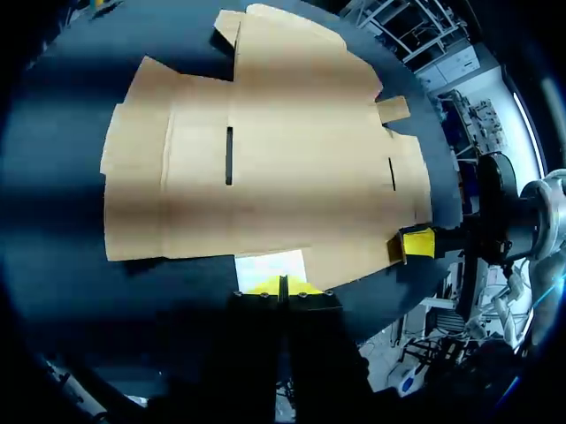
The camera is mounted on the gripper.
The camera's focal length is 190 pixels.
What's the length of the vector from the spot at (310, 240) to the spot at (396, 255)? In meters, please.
about 0.122 meters
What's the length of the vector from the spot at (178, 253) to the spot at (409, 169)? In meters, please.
about 0.287 meters
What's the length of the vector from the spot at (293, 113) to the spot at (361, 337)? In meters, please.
about 0.234 meters
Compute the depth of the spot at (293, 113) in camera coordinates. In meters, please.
about 0.150 meters
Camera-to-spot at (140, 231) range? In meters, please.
about 0.092 meters
